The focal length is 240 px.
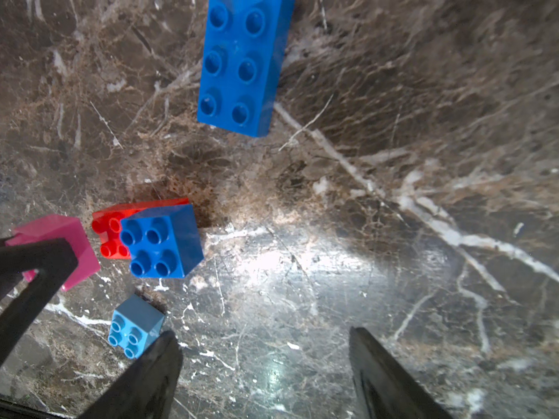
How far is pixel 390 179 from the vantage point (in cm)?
11.8

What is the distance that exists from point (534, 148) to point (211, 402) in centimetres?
26.3

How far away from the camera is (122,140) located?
148 millimetres

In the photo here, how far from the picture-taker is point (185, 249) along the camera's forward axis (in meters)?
0.120

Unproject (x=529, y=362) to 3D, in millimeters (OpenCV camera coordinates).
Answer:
(125, 72, 128)

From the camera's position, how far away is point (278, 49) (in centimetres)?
10.3

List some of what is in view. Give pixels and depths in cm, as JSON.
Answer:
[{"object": "long blue brick", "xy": [242, 66], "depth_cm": 9.8}, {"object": "light blue brick", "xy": [135, 326], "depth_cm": 16.8}]

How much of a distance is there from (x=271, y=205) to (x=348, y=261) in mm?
52

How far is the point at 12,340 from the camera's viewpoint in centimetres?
9.2

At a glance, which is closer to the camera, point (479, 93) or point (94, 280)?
point (479, 93)

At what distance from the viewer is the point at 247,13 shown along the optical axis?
91 mm

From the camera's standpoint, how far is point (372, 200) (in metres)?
0.123

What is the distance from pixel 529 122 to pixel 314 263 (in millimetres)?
108

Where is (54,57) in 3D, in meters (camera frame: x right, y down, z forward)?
(-0.148, -0.093, 0.143)

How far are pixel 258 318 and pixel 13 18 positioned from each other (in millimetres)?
248

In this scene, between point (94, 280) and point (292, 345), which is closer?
point (292, 345)

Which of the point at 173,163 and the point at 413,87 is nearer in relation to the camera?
the point at 413,87

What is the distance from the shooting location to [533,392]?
131 mm
